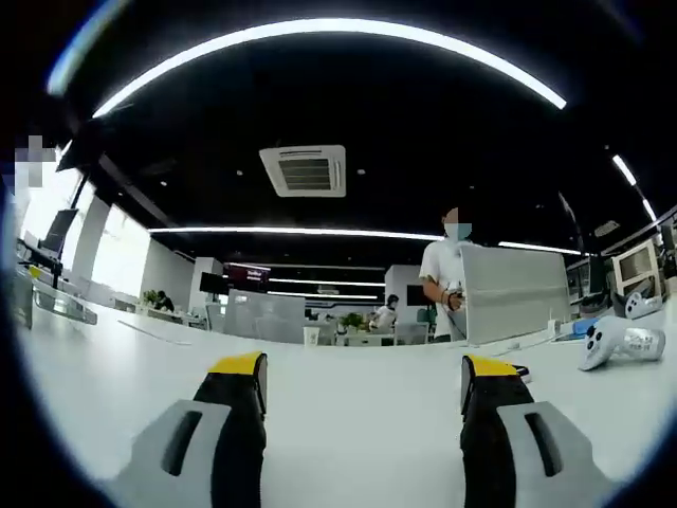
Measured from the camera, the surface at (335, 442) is 0.3 ft away.
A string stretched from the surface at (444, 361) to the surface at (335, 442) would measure 1.3 ft.
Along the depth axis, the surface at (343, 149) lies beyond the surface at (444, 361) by 5.5 ft.
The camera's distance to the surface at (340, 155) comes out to 7.1 ft.
